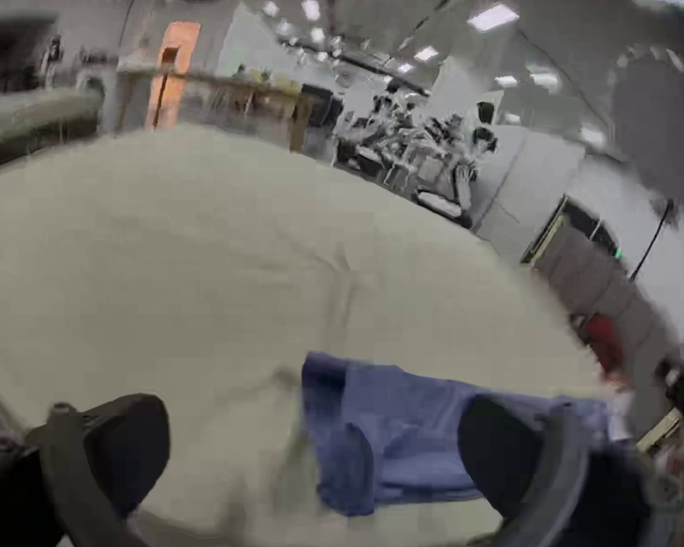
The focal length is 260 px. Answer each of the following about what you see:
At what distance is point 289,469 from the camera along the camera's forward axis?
0.144 meters

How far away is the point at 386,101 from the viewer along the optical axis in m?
3.163

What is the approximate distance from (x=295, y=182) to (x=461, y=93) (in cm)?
611.5

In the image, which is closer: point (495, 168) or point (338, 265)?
point (338, 265)

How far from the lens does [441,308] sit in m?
0.415

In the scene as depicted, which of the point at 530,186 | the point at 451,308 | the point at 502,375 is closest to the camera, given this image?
the point at 502,375

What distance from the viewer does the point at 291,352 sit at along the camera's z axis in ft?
0.746

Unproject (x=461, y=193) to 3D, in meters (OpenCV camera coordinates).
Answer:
(1.315, -0.853, 2.548)

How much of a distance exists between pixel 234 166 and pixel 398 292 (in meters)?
0.495

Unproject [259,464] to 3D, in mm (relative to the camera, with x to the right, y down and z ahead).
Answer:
(-52, 130, 138)

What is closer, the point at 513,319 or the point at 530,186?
the point at 513,319

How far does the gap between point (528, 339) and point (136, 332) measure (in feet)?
2.280

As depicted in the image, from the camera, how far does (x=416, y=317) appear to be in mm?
360

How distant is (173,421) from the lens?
0.433 feet

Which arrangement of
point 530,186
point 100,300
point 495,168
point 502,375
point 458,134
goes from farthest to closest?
1. point 495,168
2. point 530,186
3. point 458,134
4. point 502,375
5. point 100,300

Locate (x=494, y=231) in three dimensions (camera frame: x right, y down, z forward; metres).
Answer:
(2.052, -0.544, 3.071)

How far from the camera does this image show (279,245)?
14.22 inches

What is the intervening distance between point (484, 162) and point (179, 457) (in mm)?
4555

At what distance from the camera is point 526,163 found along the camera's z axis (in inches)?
103.83

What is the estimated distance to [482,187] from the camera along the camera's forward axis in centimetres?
346.2

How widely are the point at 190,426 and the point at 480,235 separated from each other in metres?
3.837

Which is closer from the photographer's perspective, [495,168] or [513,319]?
[513,319]

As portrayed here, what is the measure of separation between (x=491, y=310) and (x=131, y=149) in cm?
94.5
